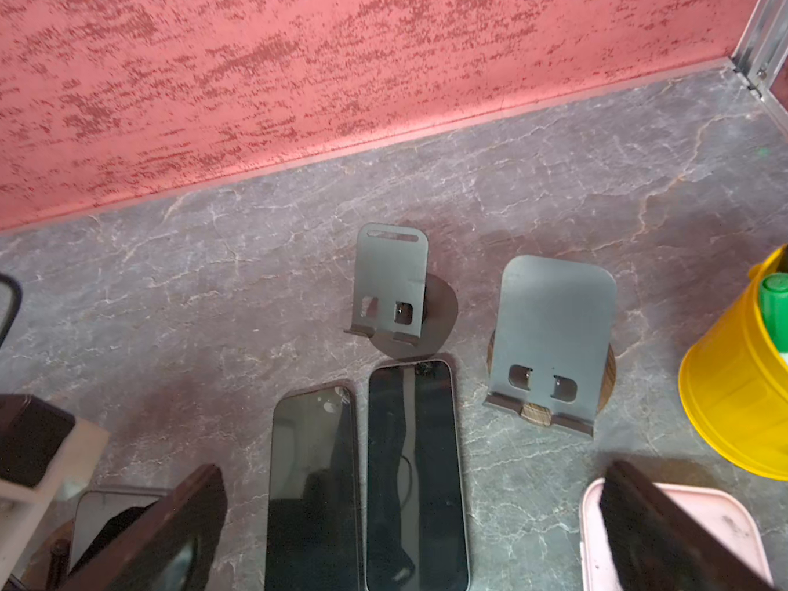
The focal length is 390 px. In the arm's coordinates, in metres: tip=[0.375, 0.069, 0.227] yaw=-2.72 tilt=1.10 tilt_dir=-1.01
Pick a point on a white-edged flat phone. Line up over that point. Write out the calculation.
White-edged flat phone: pixel (417, 481)
Where the gripper would land: (489, 530)
Gap right in the image ~ -0.047 m
Gap up in the image ~ 0.029 m
Image right, in the arm's axes = (cos(yaw), sin(yaw)) = (cos(-2.72), sin(-2.72)) = (-0.912, -0.409)
Image up, in the arm's axes = (-sin(yaw), cos(yaw)) = (0.409, -0.912)
Move = gap right * image right + gap up * image up = -0.047 * (-0.912, -0.409) + 0.029 * (0.409, -0.912) = (0.055, -0.007) m
New position = tip + move = (0.375, 0.069) + (0.055, -0.007) = (0.430, 0.062) m
Distance to move = sqrt(0.055**2 + (-0.007)**2) = 0.055 m
Already lined up (within 0.02 m)? 0.055 >= 0.02, so no
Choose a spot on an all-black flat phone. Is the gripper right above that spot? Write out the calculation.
All-black flat phone: pixel (311, 505)
Where the gripper would land: (489, 530)
Gap right in the image ~ -0.129 m
Gap up in the image ~ 0.017 m
Image right, in the arm's axes = (cos(yaw), sin(yaw)) = (cos(-2.72), sin(-2.72)) = (-0.912, -0.409)
Image up, in the arm's axes = (-sin(yaw), cos(yaw)) = (0.409, -0.912)
Move = gap right * image right + gap up * image up = -0.129 * (-0.912, -0.409) + 0.017 * (0.409, -0.912) = (0.125, 0.037) m
New position = tip + move = (0.375, 0.069) + (0.125, 0.037) = (0.500, 0.106) m
Distance to move = sqrt(0.125**2 + 0.037**2) = 0.130 m
Lined up (within 0.02 m)? 0.130 >= 0.02, so no
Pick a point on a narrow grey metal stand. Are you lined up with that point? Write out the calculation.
Narrow grey metal stand: pixel (391, 282)
Where the gripper would land: (489, 530)
Gap right in the image ~ -0.049 m
Gap up in the image ~ 0.150 m
Image right, in the arm's axes = (cos(yaw), sin(yaw)) = (cos(-2.72), sin(-2.72)) = (-0.912, -0.409)
Image up, in the arm's axes = (-sin(yaw), cos(yaw)) = (0.409, -0.912)
Move = gap right * image right + gap up * image up = -0.049 * (-0.912, -0.409) + 0.150 * (0.409, -0.912) = (0.106, -0.117) m
New position = tip + move = (0.375, 0.069) + (0.106, -0.117) = (0.481, -0.048) m
Distance to move = sqrt(0.106**2 + (-0.117)**2) = 0.158 m
Lined up (within 0.02 m)? 0.158 >= 0.02, so no
